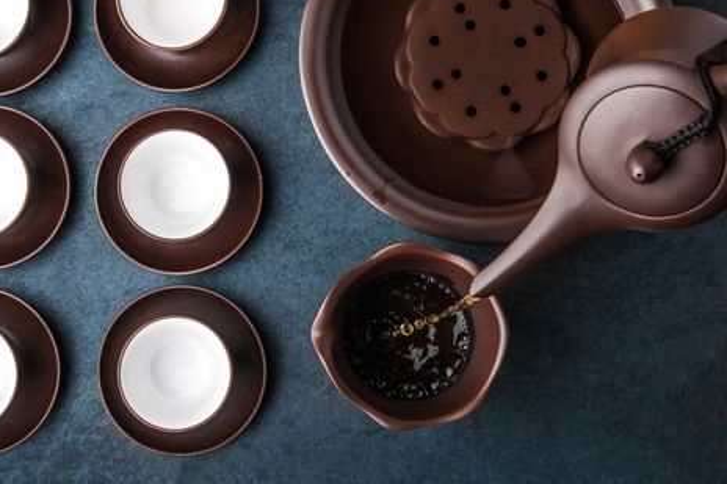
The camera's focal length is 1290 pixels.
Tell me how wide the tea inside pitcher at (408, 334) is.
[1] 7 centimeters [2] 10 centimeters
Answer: 1
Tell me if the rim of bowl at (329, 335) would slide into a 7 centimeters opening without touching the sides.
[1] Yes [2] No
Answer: 2
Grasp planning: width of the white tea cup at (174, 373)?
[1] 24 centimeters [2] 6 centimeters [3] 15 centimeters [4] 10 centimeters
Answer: 2
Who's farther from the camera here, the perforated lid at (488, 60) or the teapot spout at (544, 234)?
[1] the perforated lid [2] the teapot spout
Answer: 1
